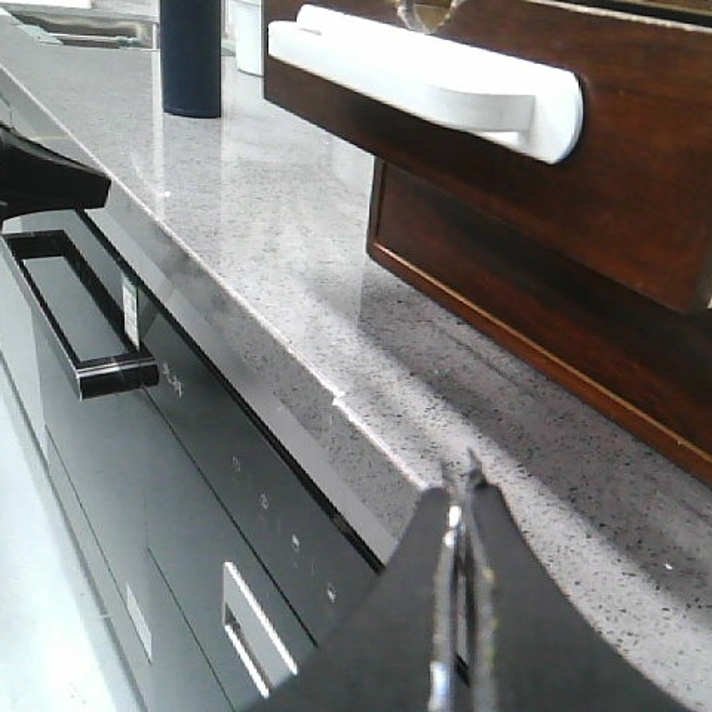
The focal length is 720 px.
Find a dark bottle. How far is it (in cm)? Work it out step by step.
Position in the image: (192, 54)
Endpoints: (159, 59), (221, 59)
Size in pixels = 221 - 159 = 62 px
True size ~ 6.9 cm
Distance from the camera = focal length * true size / size in pixels = 720 * 6.9 / 62 = 80.1 cm
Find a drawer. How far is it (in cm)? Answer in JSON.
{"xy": [635, 134], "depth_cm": 22.5}
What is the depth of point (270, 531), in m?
0.474
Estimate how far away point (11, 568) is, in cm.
132.3
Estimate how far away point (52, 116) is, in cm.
76.9
